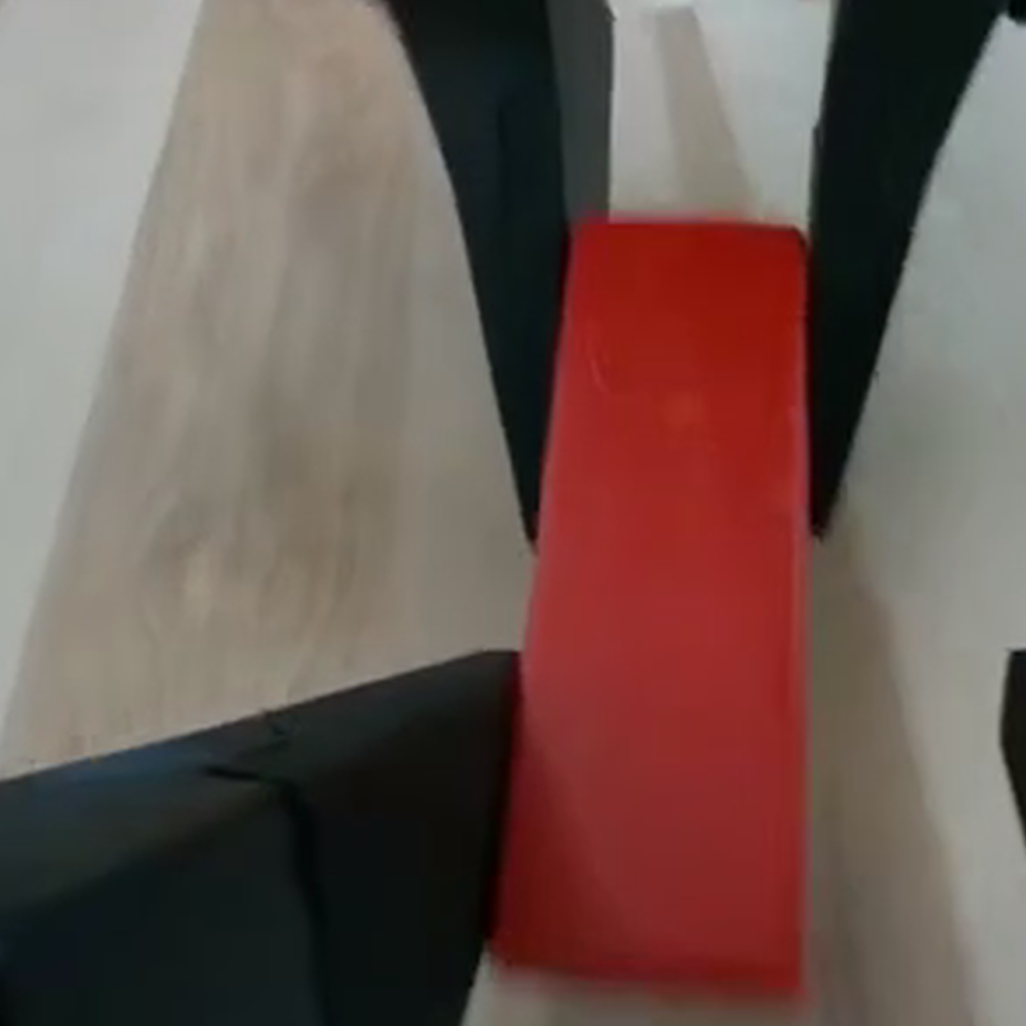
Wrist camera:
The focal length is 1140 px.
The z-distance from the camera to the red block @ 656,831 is 0.09 metres.
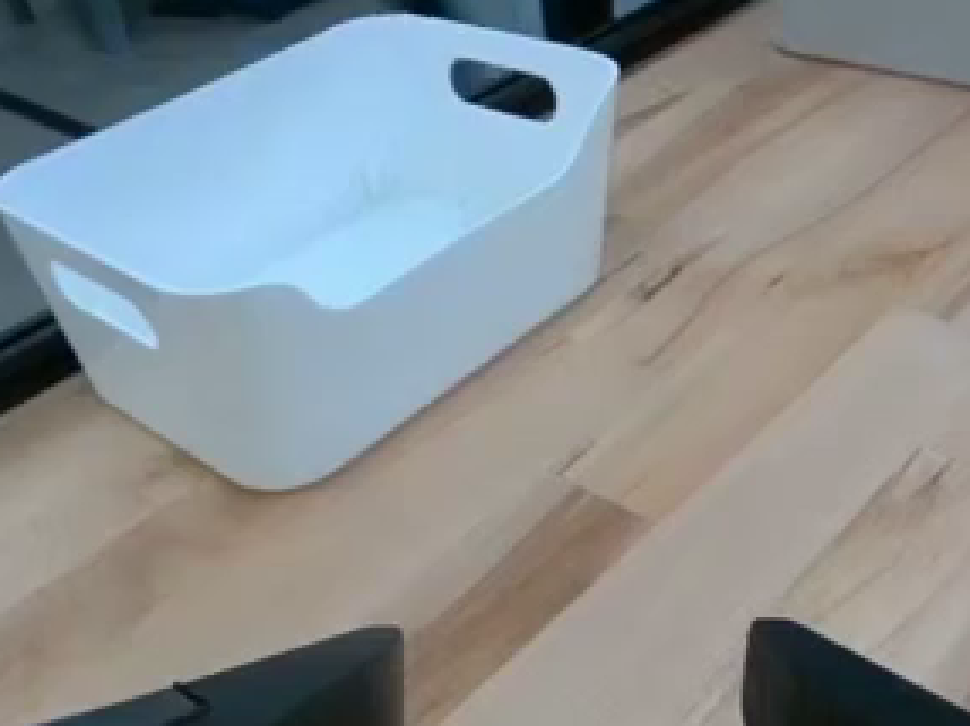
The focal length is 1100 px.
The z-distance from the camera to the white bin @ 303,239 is 0.48 metres.
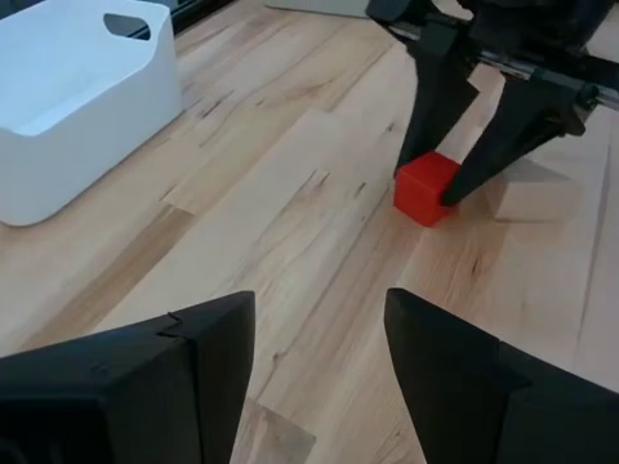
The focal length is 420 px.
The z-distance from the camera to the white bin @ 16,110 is 0.37 metres.
